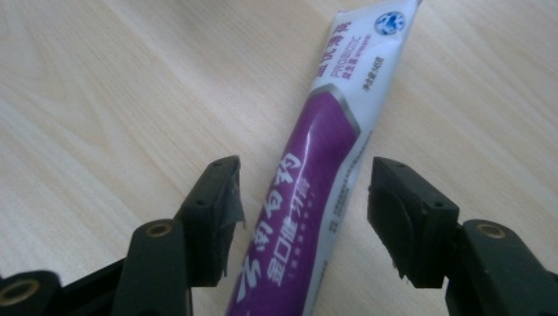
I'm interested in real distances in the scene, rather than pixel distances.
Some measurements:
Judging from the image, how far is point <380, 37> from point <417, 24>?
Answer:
5.8 centimeters.
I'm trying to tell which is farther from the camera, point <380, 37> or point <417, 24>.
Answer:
Point <417, 24>.
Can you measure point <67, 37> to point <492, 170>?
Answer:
22.6 centimeters.
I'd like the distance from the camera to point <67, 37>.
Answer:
14.4 centimeters.
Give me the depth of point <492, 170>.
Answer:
14.4 centimeters.
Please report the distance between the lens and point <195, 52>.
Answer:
14.8 centimeters.
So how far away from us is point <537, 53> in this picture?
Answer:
16.4 centimeters.
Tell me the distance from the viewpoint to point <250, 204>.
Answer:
13.1 centimeters.
